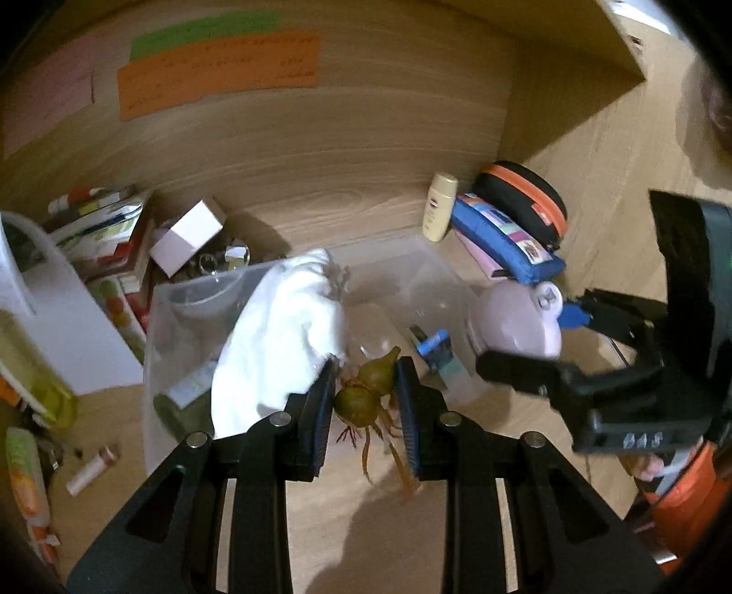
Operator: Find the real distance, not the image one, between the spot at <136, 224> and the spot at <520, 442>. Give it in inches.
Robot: Best guess: 10.5 inches.
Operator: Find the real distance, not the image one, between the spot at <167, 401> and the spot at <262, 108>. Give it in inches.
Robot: Best guess: 10.7 inches.
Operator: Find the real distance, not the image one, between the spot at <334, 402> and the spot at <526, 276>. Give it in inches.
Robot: Best guess: 11.5 inches.
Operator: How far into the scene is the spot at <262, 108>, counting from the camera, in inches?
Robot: 8.9 inches.
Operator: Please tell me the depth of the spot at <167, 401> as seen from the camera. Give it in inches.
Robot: Its depth is about 4.7 inches.
